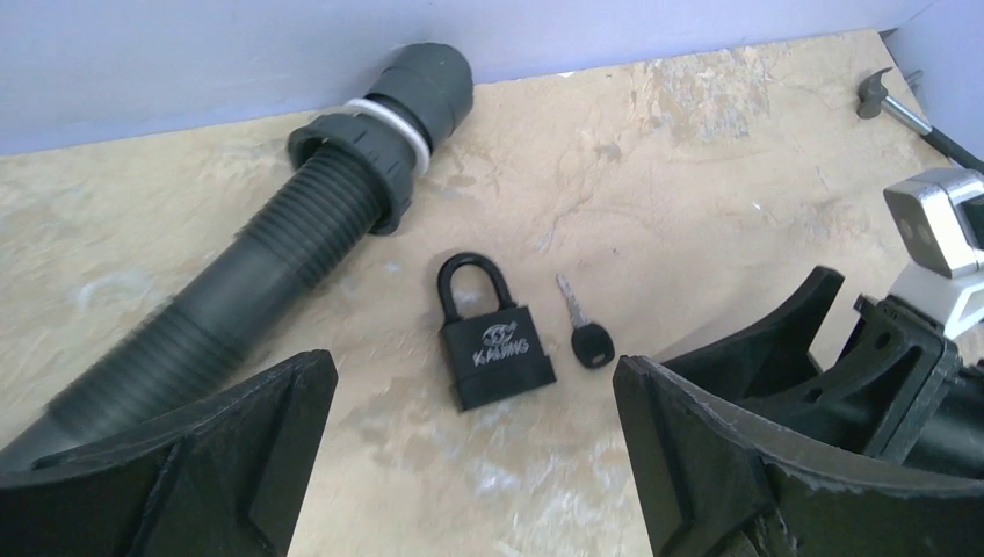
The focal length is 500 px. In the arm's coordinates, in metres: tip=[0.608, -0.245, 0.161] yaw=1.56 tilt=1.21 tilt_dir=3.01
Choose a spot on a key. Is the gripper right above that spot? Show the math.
Key: at (592, 345)
Where the gripper would land: (408, 409)
Offset right in the picture ≈ 0.112 m
Offset up in the picture ≈ 0.043 m
Picture right, in the arm's axes = (cos(yaw), sin(yaw)) = (cos(1.56), sin(1.56)) = (0.011, 1.000)
Picture up, in the arm's axes = (-sin(yaw), cos(yaw)) = (-1.000, 0.011)
Move = offset right × picture right + offset up × picture up = 0.112 × (0.011, 1.000) + 0.043 × (-1.000, 0.011) = (-0.042, 0.112) m
Goal = tip + move = (0.608, -0.245) + (-0.042, 0.112) = (0.566, -0.133) m
Distance to move = √((-0.042)² + 0.112²) = 0.120 m
Lined up (within 0.02 m)? 0.120 ≥ 0.02, so no
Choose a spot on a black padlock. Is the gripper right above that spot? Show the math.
Black padlock: at (497, 359)
Where the gripper would land: (408, 409)
Offset right in the picture ≈ 0.042 m
Offset up in the picture ≈ 0.025 m
Picture right, in the arm's axes = (cos(yaw), sin(yaw)) = (cos(1.56), sin(1.56)) = (0.011, 1.000)
Picture up, in the arm's axes = (-sin(yaw), cos(yaw)) = (-1.000, 0.011)
Move = offset right × picture right + offset up × picture up = 0.042 × (0.011, 1.000) + 0.025 × (-1.000, 0.011) = (-0.025, 0.042) m
Goal = tip + move = (0.608, -0.245) + (-0.025, 0.042) = (0.583, -0.203) m
Distance to move = √((-0.025)² + 0.042²) = 0.049 m
Lined up (within 0.02 m)? 0.049 ≥ 0.02, so no
